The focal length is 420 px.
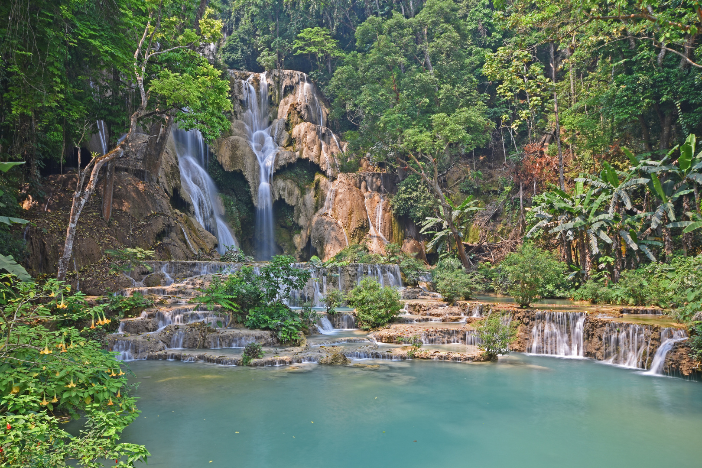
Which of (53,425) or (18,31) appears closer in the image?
(53,425)

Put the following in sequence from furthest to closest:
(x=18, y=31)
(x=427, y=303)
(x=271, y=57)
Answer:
(x=271, y=57) → (x=427, y=303) → (x=18, y=31)

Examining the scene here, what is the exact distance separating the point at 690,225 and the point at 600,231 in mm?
2892

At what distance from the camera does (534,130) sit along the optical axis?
24.1 metres

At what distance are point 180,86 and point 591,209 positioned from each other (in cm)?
1443

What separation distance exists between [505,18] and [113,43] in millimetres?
11265

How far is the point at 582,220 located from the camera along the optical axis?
1527cm

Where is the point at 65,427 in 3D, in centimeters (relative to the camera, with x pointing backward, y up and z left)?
(-508, -236, 347)

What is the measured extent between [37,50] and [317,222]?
17.1 meters

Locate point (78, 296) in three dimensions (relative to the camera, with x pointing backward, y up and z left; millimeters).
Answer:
(-4668, -695, 3049)

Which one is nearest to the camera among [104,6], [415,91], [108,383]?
[108,383]

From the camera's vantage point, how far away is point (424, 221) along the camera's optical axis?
23.4m

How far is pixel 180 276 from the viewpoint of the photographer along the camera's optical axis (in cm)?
1478

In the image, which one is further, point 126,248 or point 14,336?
point 126,248

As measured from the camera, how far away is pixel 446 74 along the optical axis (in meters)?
25.5

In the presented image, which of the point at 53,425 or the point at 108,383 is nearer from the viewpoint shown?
the point at 53,425

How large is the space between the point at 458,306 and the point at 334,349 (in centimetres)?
591

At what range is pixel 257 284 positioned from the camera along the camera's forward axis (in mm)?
11375

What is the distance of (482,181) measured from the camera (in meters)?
25.5

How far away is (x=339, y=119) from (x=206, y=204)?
12361 millimetres

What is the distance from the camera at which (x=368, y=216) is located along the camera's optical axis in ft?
83.1

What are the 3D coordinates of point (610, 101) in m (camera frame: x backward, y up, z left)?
(-16.67, 5.28, -10.35)

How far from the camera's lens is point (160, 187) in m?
18.3
